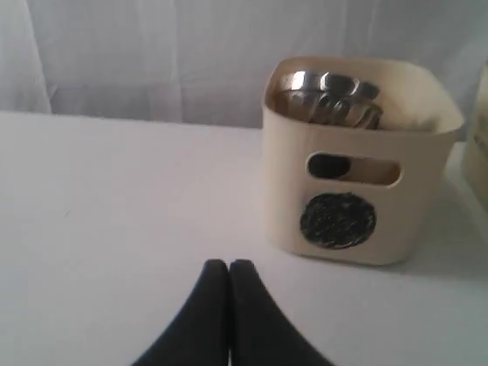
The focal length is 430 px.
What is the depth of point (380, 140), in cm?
34.8
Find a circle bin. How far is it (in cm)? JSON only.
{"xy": [354, 196], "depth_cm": 37.7}
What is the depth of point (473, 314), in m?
0.37
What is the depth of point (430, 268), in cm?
42.6
